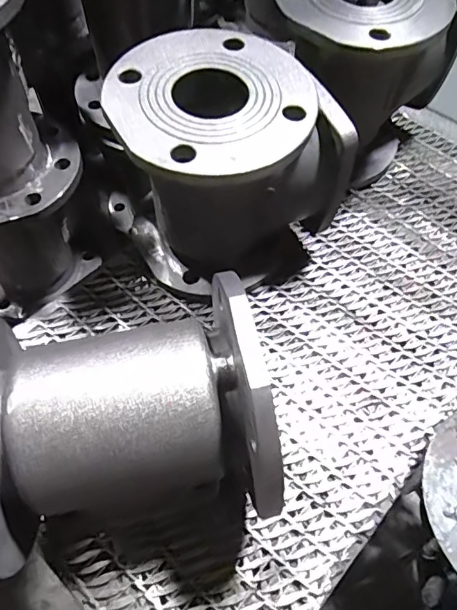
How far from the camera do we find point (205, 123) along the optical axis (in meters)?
0.39

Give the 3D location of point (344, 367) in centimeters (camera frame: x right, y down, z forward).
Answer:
(12.1, 6.5, 49.9)

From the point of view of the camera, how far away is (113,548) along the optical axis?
0.41 meters

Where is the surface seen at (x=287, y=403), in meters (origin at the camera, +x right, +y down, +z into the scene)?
(0.059, 0.098, 0.481)

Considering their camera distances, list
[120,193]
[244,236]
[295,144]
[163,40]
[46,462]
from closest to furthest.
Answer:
[46,462] < [295,144] < [163,40] < [244,236] < [120,193]

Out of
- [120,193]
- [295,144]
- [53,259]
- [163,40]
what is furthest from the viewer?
[120,193]

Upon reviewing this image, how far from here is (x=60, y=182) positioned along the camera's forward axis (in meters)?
0.57

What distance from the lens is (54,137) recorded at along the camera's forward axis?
1.972 feet

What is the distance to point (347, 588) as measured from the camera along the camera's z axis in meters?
0.57

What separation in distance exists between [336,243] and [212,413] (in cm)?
33.2

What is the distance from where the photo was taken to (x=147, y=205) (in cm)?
60.8

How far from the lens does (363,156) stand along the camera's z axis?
24.32 inches

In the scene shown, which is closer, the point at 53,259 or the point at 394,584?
the point at 394,584

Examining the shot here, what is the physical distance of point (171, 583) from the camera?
0.40 m

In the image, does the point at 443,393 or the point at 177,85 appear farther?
the point at 443,393

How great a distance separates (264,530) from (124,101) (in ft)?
1.26

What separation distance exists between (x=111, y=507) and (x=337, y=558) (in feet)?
0.64

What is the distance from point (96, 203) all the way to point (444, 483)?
2.275ft

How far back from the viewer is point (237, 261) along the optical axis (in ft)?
1.74

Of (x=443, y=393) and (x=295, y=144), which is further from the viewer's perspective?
(x=443, y=393)

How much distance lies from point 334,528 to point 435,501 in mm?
87

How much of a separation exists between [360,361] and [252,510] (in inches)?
7.30

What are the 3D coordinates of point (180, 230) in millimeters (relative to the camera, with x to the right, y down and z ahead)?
(-50, -78, 506)
